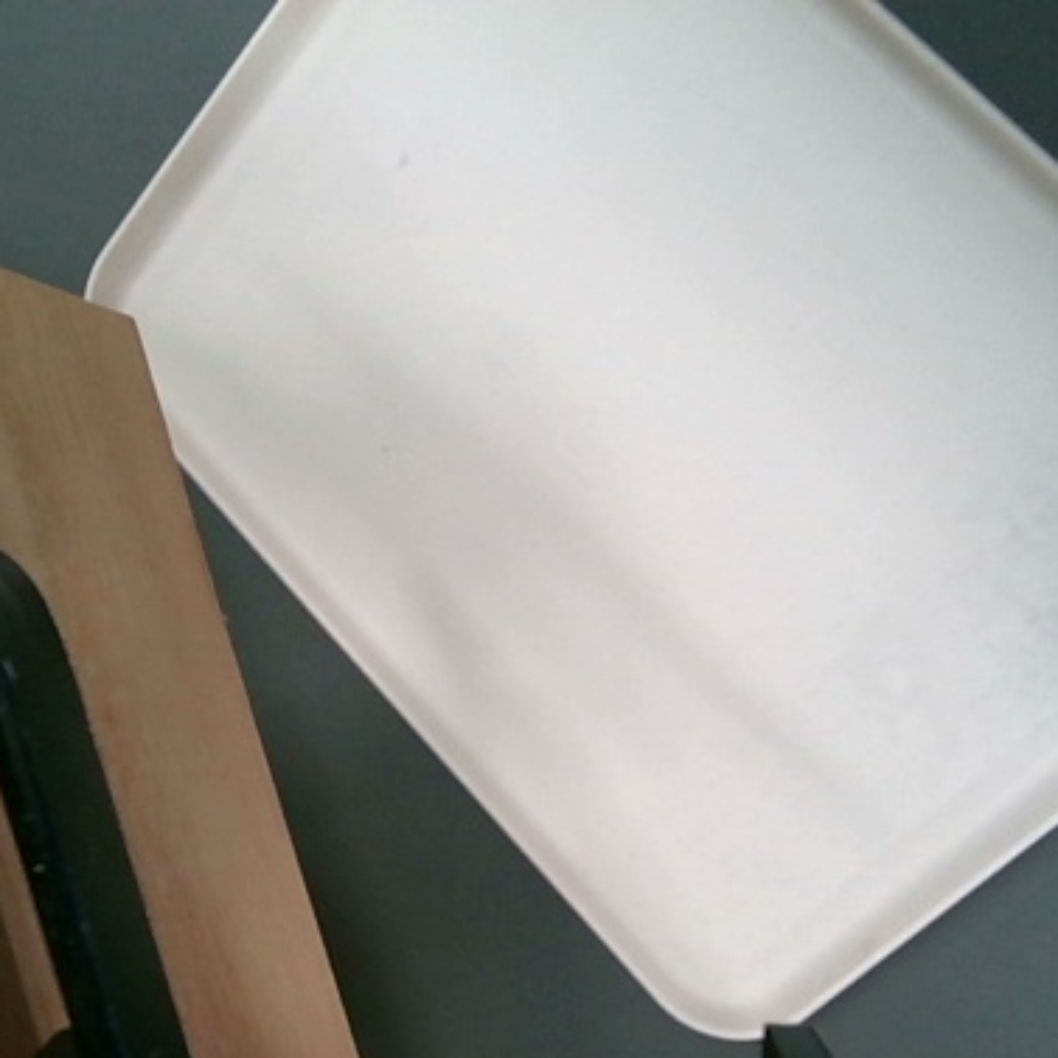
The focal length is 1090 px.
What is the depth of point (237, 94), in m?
0.40
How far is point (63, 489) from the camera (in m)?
0.21
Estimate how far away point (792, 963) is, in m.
0.37
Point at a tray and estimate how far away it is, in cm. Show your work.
Position in the image: (770, 478)
Edge pixels: (380, 684), (1011, 126)
Size in pixels = √((1011 − 380)² + (684 − 126)²) = 842 px
True size ≈ 27.2 cm
Distance from the camera = focal length × true size / size in pixels = 1090 × 27.2 / 842 = 35.2 cm
